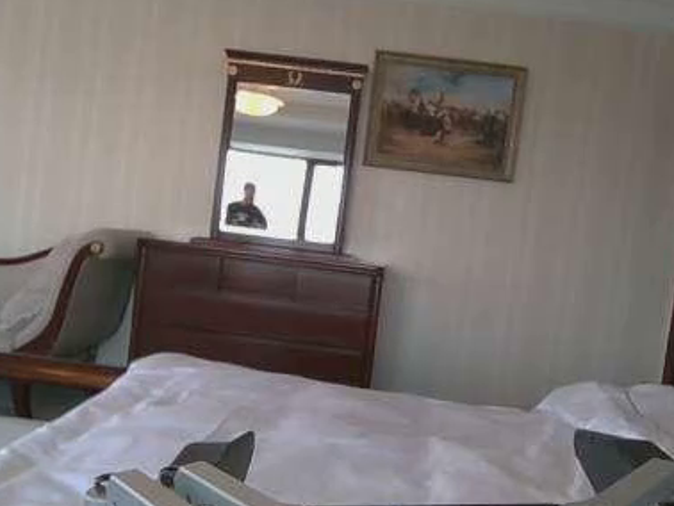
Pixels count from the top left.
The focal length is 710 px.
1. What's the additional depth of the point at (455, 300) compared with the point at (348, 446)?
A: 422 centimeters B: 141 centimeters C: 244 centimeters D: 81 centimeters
C
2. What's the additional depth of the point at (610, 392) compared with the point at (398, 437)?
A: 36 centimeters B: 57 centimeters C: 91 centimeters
A
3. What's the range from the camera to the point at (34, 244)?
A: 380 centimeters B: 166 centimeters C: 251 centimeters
A
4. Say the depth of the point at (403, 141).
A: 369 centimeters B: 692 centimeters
A
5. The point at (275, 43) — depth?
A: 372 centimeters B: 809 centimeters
A
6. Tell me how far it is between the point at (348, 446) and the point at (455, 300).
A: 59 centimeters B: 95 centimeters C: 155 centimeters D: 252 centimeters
D
